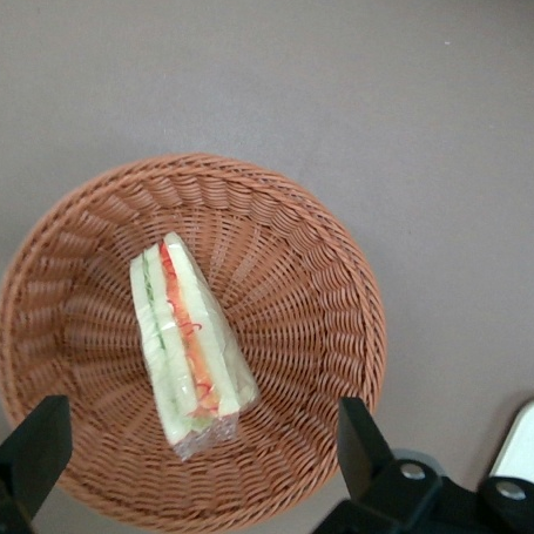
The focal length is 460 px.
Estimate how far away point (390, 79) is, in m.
0.376
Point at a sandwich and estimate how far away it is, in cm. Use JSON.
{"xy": [186, 346], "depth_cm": 29.1}
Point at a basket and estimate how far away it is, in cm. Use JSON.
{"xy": [320, 276], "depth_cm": 36.9}
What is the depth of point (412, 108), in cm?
37.9
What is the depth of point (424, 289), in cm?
39.6
